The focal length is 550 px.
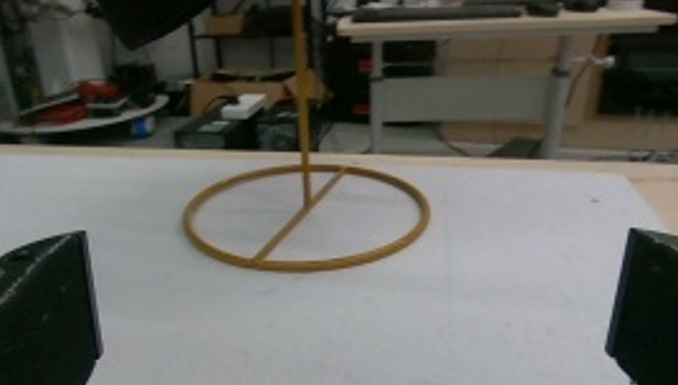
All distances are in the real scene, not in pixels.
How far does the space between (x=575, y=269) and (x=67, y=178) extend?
37.8cm

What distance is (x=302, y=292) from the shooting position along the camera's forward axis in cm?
27.3

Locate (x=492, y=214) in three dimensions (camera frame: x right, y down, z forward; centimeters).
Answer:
(9.6, 1.4, 35.7)

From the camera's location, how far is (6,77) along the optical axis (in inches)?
103.50

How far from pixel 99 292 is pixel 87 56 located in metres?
3.076

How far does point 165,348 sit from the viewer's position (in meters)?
0.231

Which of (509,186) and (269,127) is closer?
(509,186)

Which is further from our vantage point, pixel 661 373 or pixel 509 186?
pixel 509 186

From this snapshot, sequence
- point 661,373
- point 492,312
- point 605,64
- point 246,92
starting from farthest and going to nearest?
point 246,92
point 605,64
point 492,312
point 661,373

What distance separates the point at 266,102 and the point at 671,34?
5.246 ft

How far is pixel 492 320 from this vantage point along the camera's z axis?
9.81 inches

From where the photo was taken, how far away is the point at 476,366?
0.726 ft

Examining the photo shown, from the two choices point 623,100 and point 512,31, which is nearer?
point 512,31

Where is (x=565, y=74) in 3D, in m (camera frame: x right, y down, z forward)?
(0.696, -0.361, 1.793)

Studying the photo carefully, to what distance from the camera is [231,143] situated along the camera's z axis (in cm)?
168.4

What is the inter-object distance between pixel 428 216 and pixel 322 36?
2712 millimetres

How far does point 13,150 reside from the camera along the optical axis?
52.4cm

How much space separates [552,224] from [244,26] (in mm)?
2967

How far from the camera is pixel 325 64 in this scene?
2.919 metres

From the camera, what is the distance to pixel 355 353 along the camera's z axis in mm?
228

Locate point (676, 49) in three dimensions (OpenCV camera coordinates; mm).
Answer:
(1307, -551, 2288)

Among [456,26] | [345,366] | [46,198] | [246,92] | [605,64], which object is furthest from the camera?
[246,92]

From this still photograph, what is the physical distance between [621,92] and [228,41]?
2.071 meters
